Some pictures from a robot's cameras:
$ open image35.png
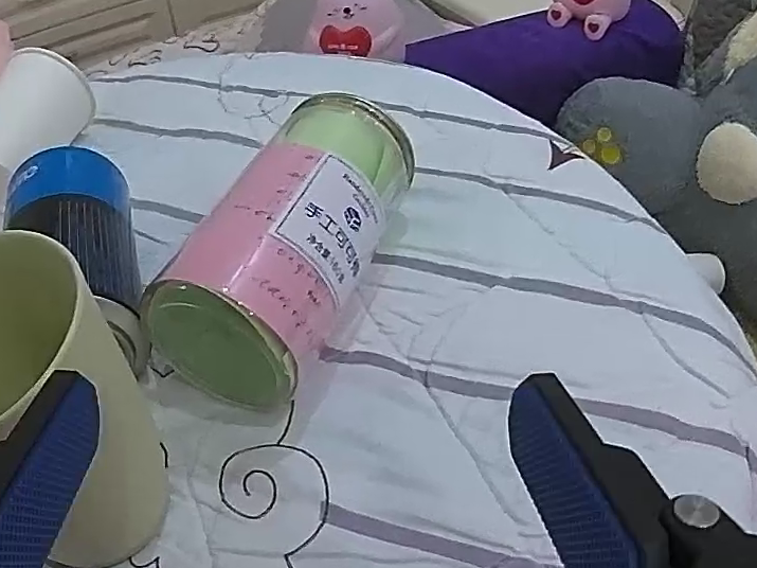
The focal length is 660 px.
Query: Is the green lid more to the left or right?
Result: left
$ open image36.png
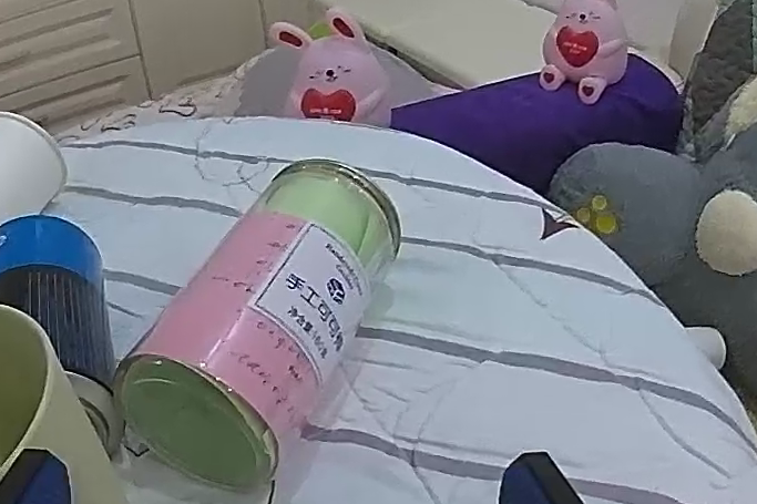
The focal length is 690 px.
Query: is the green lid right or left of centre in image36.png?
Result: left
